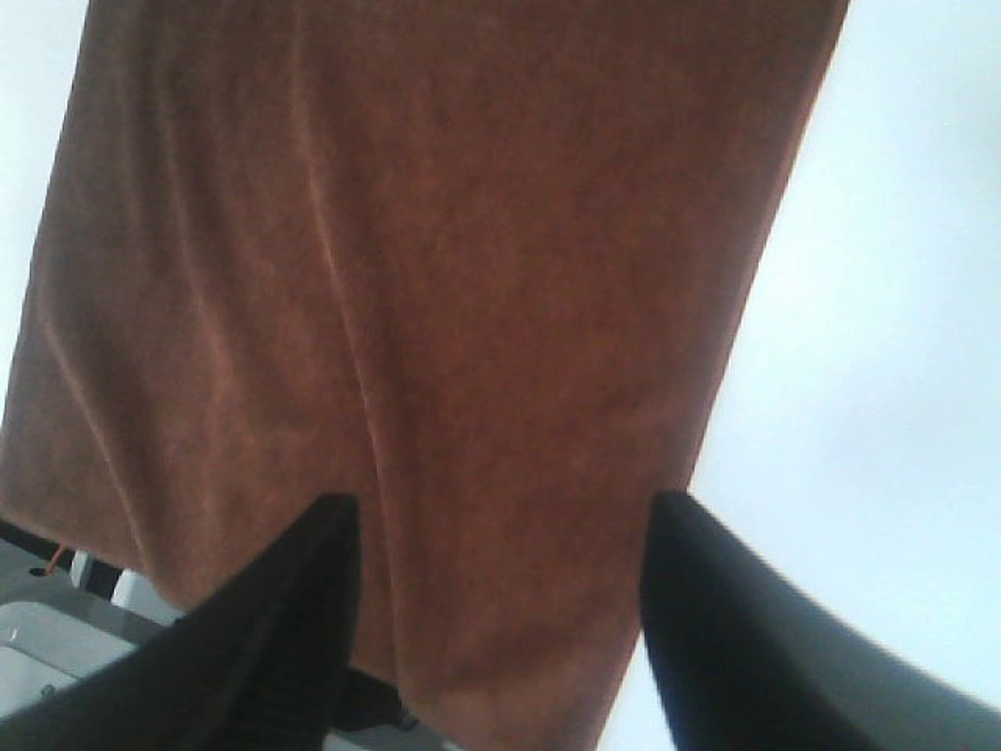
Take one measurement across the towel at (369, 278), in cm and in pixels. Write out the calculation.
Actual size ≈ 30.7 cm
Edges: (54, 173), (715, 395)
Apparent size = √((715 − 54)² + (395 − 173)²) = 697 px
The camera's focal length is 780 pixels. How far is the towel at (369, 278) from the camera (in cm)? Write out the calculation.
Distance = focal length × actual size ÷ apparent size = 780 × 30.7 ÷ 697 = 34.4 cm
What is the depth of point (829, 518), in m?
0.301
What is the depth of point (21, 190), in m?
0.363
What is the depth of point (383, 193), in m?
0.330
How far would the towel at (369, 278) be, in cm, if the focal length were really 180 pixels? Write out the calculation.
Distance = focal length × actual size ÷ apparent size = 180 × 30.7 ÷ 697 = 7.9 cm
